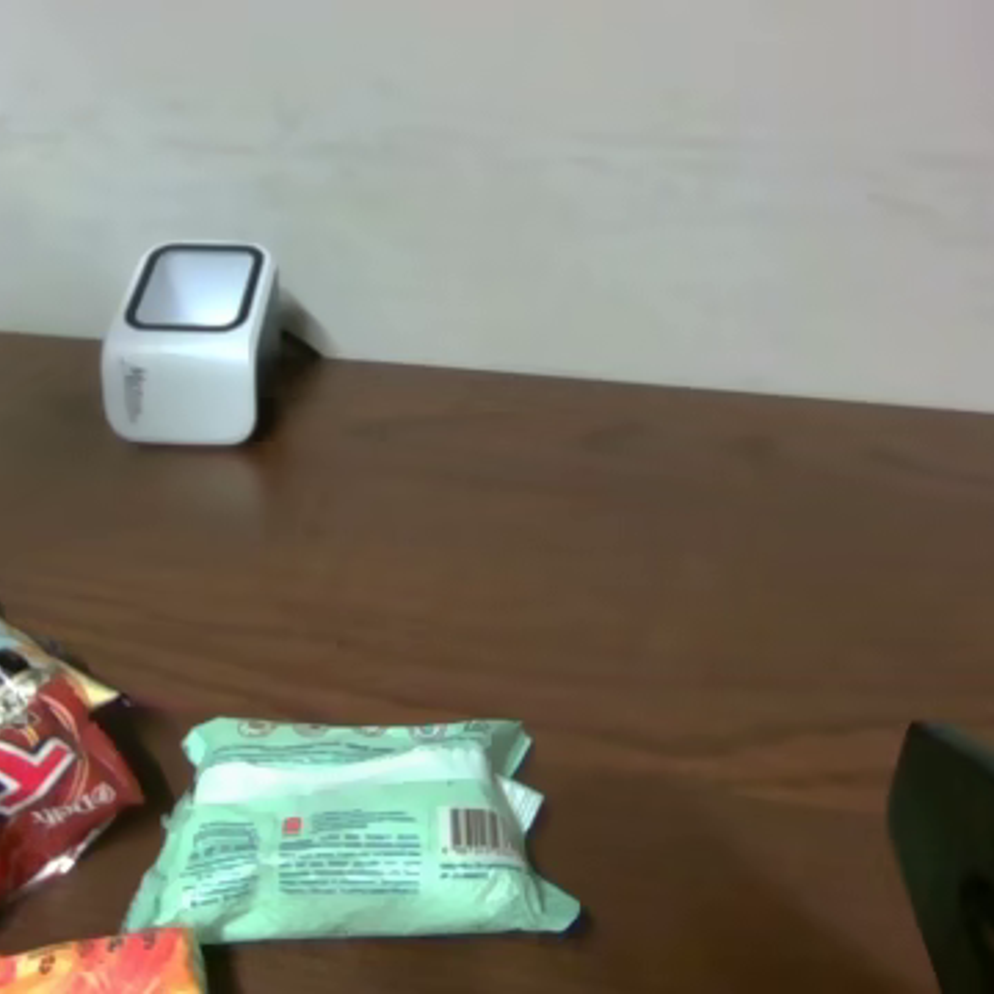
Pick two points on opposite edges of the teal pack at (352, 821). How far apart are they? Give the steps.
True size ≈ 6.1 cm
Edge pixels: (352, 730), (352, 934)
Apparent size = 934 - 730 = 204 px
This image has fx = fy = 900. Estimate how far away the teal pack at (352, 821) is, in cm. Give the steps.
Depth = focal length * true size / apparent size = 900 * 6.1 / 204 = 26.9 cm
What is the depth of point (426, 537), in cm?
43.6
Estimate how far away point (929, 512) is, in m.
0.460
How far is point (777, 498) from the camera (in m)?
0.470
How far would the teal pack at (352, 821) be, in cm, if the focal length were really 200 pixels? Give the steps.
Depth = focal length * true size / apparent size = 200 * 6.1 / 204 = 6.0 cm
